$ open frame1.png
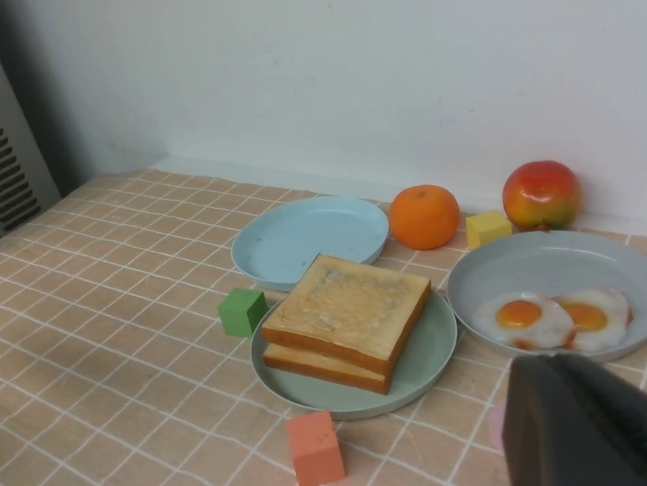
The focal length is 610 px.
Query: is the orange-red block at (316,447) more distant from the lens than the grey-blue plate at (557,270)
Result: no
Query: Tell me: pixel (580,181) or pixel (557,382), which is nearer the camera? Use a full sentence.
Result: The nearer to the camera, of pixel (580,181) and pixel (557,382), is pixel (557,382).
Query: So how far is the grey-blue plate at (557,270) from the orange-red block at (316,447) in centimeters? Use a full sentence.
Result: The grey-blue plate at (557,270) and the orange-red block at (316,447) are 30 centimeters apart.
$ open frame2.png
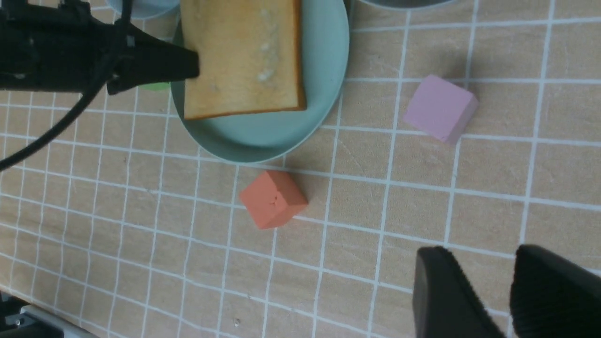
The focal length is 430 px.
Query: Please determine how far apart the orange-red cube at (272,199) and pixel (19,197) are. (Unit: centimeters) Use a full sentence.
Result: Going straight from the orange-red cube at (272,199) to pixel (19,197) covers 41 centimeters.
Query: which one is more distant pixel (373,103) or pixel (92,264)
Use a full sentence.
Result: Out of pixel (373,103) and pixel (92,264), the one further from the camera is pixel (92,264).
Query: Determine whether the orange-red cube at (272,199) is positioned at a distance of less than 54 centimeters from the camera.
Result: yes
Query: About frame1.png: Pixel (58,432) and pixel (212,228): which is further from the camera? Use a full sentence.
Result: Ranking pixel (58,432) and pixel (212,228) by depth, the farther comes out as pixel (212,228).
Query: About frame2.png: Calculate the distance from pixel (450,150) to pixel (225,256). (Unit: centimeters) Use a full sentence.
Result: distance from pixel (450,150) to pixel (225,256) is roughly 23 centimeters
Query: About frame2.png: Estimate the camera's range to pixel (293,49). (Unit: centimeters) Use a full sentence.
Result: Pixel (293,49) sits 35 centimeters from the camera.
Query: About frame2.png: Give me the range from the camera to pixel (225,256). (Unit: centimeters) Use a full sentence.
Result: Looking through the camera, pixel (225,256) is about 41 centimeters away.
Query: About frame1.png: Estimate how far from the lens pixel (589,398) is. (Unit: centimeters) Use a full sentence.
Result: In camera coordinates, pixel (589,398) has a depth of 10 centimeters.
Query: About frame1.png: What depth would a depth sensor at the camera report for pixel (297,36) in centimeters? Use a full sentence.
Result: From the lens, pixel (297,36) is about 74 centimeters away.
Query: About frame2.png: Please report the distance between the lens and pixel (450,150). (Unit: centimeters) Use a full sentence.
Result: The camera is separated from pixel (450,150) by 32 centimeters.
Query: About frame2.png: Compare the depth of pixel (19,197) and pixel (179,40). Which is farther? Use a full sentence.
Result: As for pixel (19,197) and pixel (179,40), the farther away is pixel (19,197).
